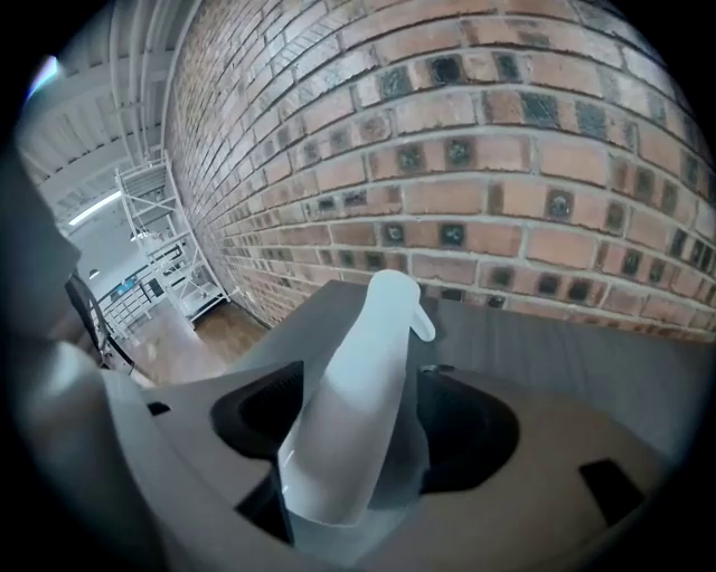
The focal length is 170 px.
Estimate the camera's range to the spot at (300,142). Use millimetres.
284 mm.
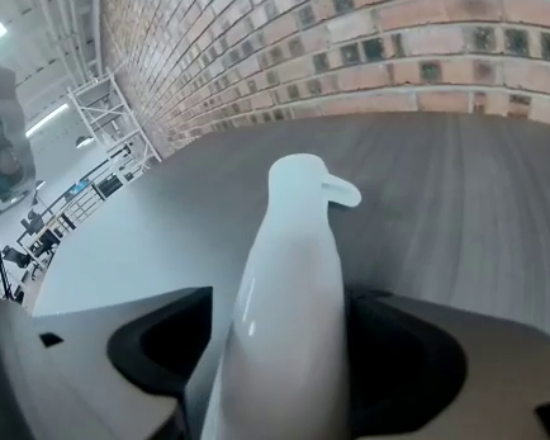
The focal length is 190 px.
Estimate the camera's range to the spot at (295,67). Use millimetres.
430 mm.
